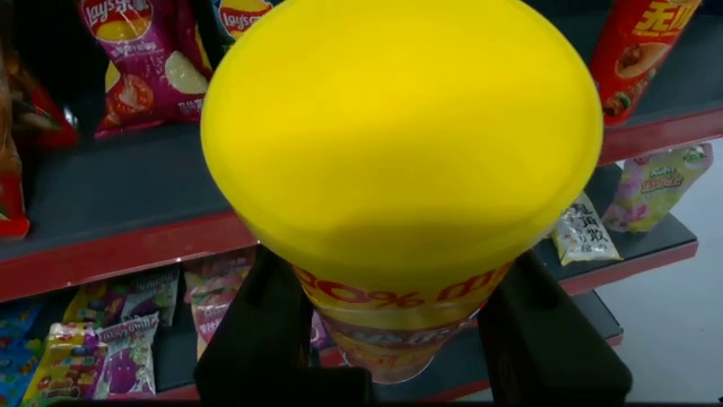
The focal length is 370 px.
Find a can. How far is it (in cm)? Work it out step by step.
Position in the image: (646, 23)
Edges: (603, 31), (658, 66)
Apparent span = sqrt((658 - 603)^2 + (66 - 31)^2) = 65 px
True span ≈ 6.7 cm
Distance from the camera = focal length * true span / apparent span = 370 * 6.7 / 65 = 38.1 cm
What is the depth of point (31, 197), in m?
0.38
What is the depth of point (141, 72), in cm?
41.3
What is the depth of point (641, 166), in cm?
74.1
